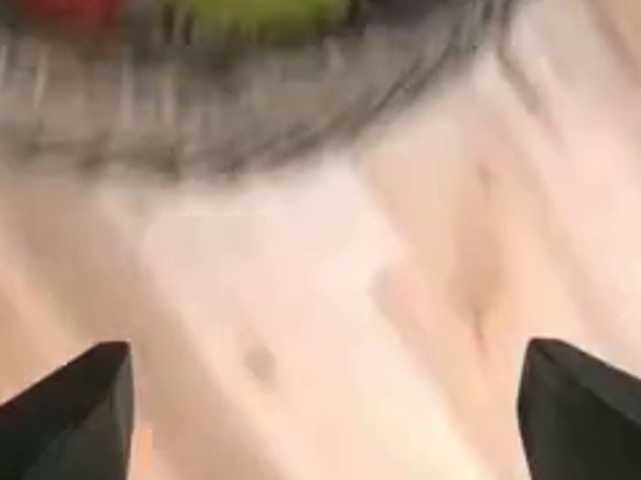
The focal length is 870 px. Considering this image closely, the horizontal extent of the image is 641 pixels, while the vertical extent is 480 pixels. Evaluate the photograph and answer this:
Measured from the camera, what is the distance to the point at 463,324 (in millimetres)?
370

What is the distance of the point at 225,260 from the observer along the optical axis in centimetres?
35.0

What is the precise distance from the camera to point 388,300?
0.363 metres

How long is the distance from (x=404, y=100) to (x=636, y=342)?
0.477ft

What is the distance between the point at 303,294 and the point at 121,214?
80 millimetres

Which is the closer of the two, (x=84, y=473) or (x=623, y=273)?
(x=84, y=473)

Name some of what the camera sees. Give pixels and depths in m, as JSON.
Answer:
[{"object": "basket", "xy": [161, 78], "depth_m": 0.336}]

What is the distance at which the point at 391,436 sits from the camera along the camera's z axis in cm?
36.1

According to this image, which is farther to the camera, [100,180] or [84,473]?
[100,180]

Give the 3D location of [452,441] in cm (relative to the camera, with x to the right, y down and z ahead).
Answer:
(5.3, 8.4, 36.6)

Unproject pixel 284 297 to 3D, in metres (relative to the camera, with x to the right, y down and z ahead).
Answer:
(-0.016, 0.023, 0.354)

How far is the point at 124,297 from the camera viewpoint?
1.119 ft

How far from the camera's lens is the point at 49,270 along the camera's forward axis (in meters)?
0.335

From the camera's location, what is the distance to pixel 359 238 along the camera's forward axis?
1.186 ft

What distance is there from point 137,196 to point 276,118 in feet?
0.209

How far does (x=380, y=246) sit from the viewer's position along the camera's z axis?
36.3 centimetres

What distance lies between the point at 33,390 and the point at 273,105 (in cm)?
26.9
